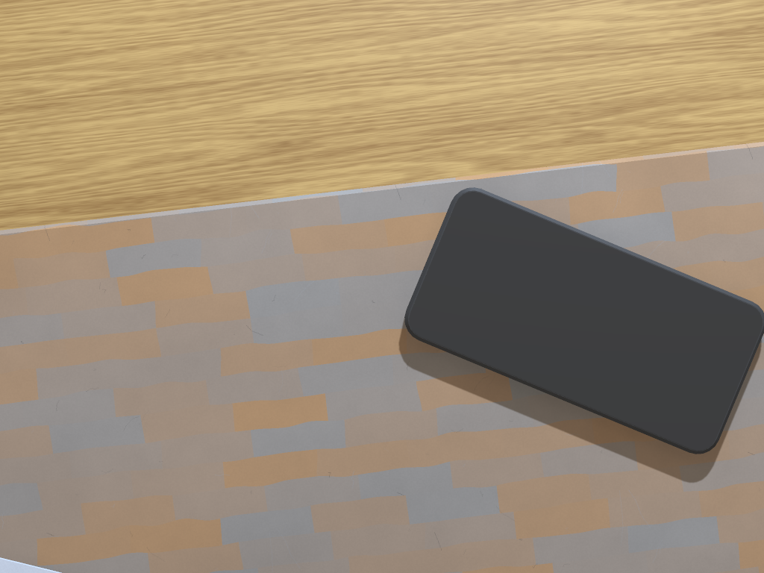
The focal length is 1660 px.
Between the spot at pixel 620,291 and the spot at pixel 539,157, the more distant from the lens is the spot at pixel 539,157.
From where the picture was taken, the spot at pixel 195,509 is about 30 inches away.
The distance between the lens and the phone at 585,320 is 30 inches.
The distance of the spot at pixel 620,291 from the spot at pixel 539,157 is about 33 inches.
The image puts the spot at pixel 84,349 at a depth of 30 inches.
The camera is separated from the spot at pixel 439,310 by 30 inches.
